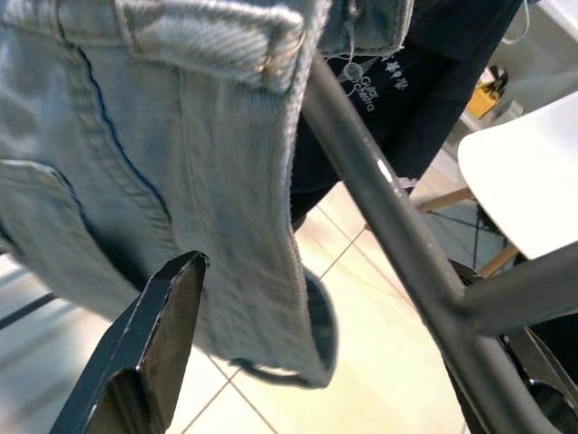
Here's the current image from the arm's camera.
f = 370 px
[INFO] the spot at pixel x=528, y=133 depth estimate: 0.96 metres
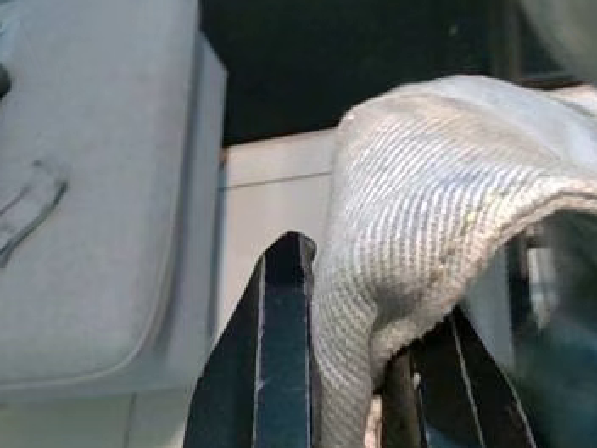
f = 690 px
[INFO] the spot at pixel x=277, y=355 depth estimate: 0.07 metres
